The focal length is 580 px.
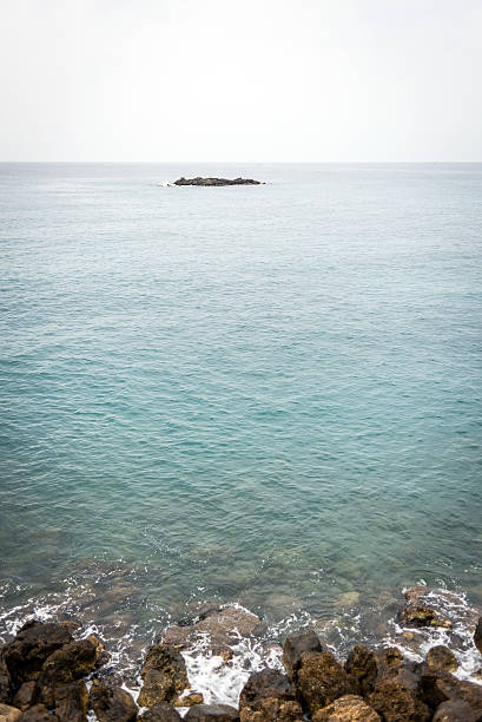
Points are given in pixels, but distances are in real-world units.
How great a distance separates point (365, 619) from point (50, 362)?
38507mm

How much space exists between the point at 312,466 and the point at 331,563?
355 inches

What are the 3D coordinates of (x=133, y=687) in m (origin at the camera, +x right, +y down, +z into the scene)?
(-4.09, 12.44, 22.00)

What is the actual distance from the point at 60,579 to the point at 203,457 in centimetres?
1329

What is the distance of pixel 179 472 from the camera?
37469mm

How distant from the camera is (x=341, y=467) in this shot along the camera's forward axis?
124 feet

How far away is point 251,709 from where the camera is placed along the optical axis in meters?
20.0

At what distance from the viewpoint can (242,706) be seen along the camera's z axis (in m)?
20.6

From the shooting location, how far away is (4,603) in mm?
26266

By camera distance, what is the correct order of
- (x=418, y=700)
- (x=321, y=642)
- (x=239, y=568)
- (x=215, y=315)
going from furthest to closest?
(x=215, y=315) > (x=239, y=568) > (x=321, y=642) > (x=418, y=700)

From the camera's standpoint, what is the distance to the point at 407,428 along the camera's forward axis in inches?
1672

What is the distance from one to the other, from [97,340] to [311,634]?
145 feet

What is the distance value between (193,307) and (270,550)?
45893 mm

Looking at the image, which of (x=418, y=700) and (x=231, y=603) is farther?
(x=231, y=603)

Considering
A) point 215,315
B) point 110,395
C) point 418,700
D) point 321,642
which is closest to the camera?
point 418,700

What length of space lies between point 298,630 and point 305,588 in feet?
9.37

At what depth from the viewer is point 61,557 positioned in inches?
1172

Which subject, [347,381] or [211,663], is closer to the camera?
[211,663]

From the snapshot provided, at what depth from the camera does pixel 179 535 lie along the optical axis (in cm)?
3169

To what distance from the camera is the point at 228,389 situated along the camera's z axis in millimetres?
48594

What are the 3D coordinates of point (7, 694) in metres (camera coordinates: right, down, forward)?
(-8.49, 12.11, 20.97)

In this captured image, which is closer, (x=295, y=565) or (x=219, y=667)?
(x=219, y=667)

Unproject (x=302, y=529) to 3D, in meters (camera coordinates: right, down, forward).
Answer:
(3.42, 9.39, 32.22)
